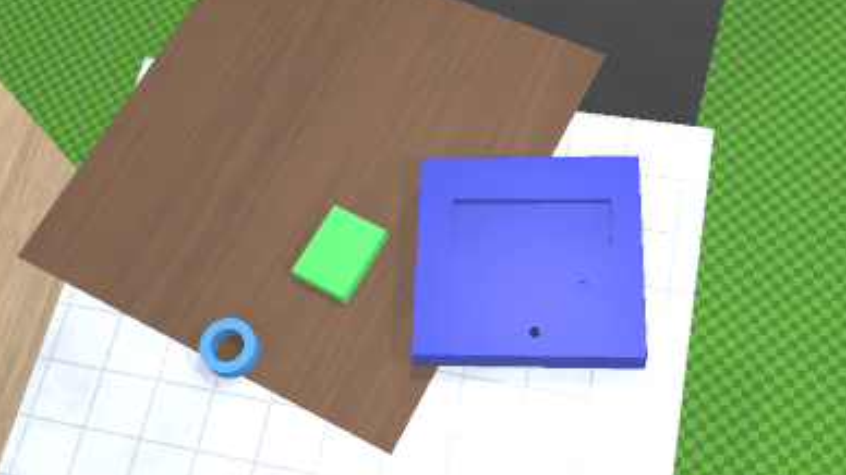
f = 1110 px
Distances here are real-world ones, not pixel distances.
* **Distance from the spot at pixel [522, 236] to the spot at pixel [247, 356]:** 273 millimeters
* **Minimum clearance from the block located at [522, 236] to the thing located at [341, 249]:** 32 millimeters
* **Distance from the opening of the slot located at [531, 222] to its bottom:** 7 millimeters
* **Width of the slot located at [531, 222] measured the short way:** 47 millimeters
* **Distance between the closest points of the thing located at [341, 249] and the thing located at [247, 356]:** 65 millimeters
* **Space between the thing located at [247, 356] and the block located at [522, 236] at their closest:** 146 millimeters
